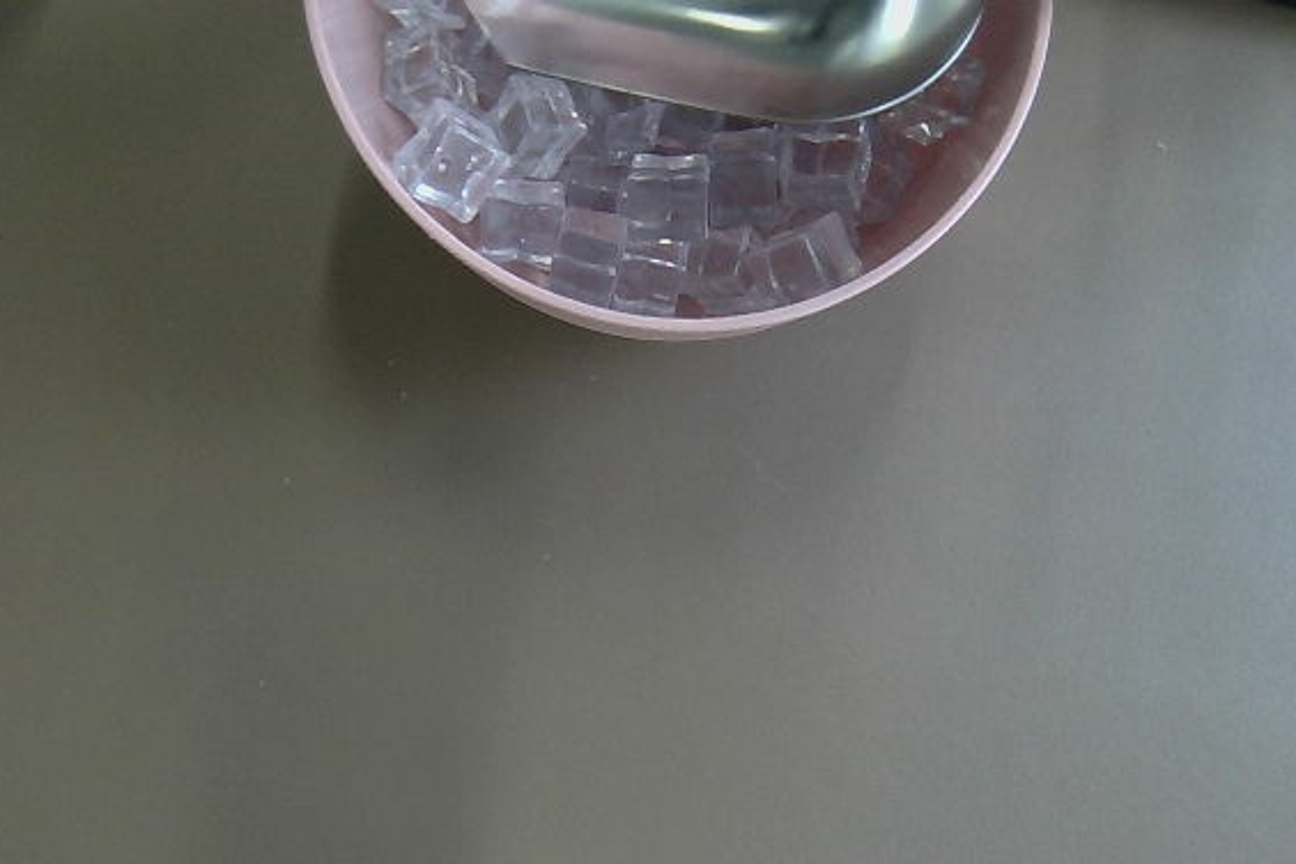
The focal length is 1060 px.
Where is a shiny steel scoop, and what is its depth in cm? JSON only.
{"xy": [718, 49], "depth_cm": 29.7}
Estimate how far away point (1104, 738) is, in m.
0.369
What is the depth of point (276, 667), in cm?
35.7
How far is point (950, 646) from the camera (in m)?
0.369
